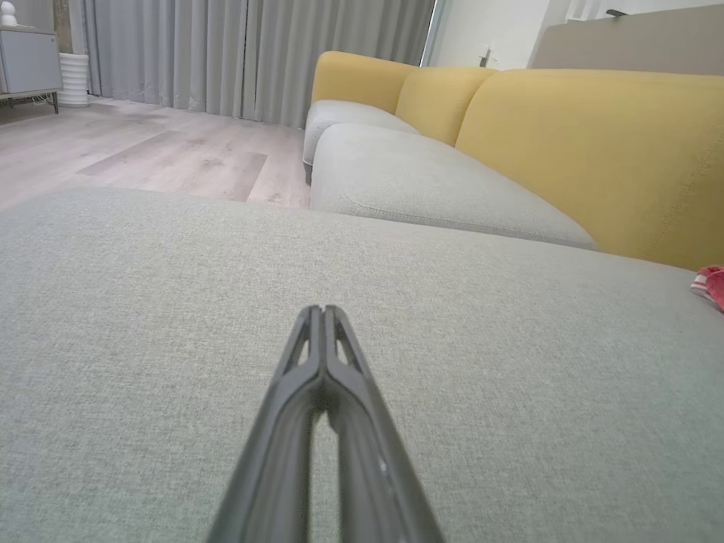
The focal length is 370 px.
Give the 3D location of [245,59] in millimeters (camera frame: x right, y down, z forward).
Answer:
(-1036, -1888, 3221)

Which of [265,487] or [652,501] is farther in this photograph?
[652,501]

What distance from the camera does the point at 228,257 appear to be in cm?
30.6

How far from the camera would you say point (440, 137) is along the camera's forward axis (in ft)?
5.97

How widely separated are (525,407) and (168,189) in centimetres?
157.9

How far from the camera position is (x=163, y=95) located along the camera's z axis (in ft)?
10.63

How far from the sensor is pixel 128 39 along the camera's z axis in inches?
118.72

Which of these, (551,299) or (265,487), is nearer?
(265,487)

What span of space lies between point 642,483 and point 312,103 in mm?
2840

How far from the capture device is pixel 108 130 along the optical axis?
7.038 ft

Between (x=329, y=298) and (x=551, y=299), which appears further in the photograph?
(x=551, y=299)

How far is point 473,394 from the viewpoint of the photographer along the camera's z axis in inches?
9.11

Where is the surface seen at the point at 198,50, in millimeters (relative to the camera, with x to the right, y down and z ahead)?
(-1434, -1959, 3134)

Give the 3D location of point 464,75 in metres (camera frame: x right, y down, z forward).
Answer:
(0.459, -0.893, 1.750)

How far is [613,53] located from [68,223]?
163.3cm

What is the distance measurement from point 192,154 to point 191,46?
6.039 ft

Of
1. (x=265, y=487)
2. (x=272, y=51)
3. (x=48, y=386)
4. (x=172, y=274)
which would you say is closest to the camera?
(x=265, y=487)

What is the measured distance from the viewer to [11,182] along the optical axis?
48.05 inches

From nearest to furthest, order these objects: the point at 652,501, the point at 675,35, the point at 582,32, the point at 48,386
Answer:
the point at 48,386 < the point at 652,501 < the point at 675,35 < the point at 582,32

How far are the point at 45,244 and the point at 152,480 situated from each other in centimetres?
24.6

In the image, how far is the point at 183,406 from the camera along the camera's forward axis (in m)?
0.18

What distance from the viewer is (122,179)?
1457 millimetres

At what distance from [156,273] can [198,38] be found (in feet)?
12.17
